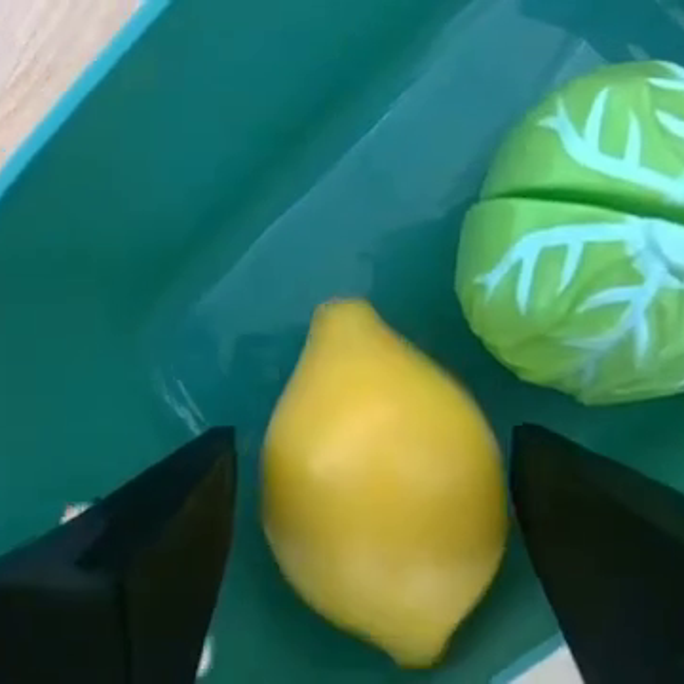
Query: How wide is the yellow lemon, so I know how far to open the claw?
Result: The yellow lemon: about 4.4 centimeters.
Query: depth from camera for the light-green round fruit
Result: It's about 8.0 centimeters away.
